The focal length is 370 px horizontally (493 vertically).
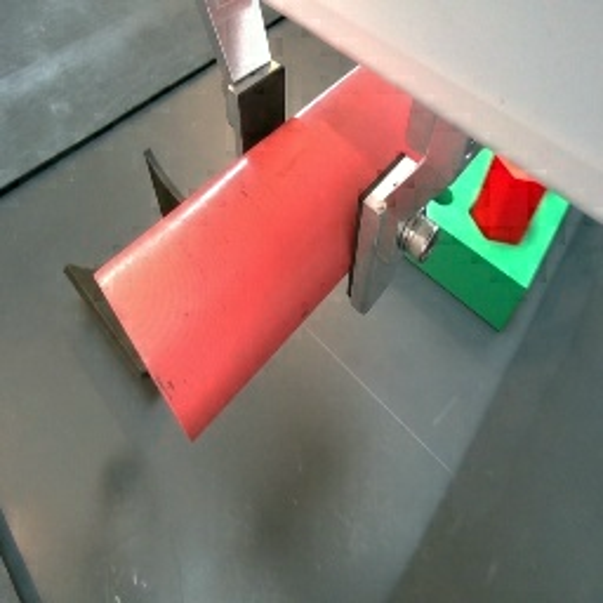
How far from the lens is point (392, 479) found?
278 mm

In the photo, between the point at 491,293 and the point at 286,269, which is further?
the point at 491,293

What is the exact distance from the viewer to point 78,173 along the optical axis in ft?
1.441

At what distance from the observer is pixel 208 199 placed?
12.3 cm

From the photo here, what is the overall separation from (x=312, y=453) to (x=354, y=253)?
0.180 meters

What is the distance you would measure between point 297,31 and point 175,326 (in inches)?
23.45

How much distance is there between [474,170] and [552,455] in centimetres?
21.6

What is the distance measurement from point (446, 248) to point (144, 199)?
0.325 m

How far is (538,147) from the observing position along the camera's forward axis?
0.061 metres

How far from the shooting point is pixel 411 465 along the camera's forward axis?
28.2 centimetres

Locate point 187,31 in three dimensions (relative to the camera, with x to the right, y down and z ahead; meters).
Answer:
(-0.155, -0.293, 0.527)

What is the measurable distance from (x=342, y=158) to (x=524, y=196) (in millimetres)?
229

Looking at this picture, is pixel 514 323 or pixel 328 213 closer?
pixel 328 213

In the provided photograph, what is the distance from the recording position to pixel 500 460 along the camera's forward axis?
0.256 meters

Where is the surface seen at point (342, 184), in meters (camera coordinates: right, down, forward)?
(0.017, -0.031, 0.130)

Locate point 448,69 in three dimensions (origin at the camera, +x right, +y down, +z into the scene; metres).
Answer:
(0.028, -0.031, 0.066)

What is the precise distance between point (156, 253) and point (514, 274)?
29.5 centimetres

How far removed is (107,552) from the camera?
0.840 feet

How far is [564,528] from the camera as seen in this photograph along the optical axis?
0.202 m

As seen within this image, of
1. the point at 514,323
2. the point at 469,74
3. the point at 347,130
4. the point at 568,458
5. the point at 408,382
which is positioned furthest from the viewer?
the point at 514,323

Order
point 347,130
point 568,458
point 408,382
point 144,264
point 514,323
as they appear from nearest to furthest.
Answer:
point 144,264
point 347,130
point 568,458
point 408,382
point 514,323

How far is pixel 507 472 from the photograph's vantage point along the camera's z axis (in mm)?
246

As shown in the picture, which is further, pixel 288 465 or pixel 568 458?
pixel 288 465
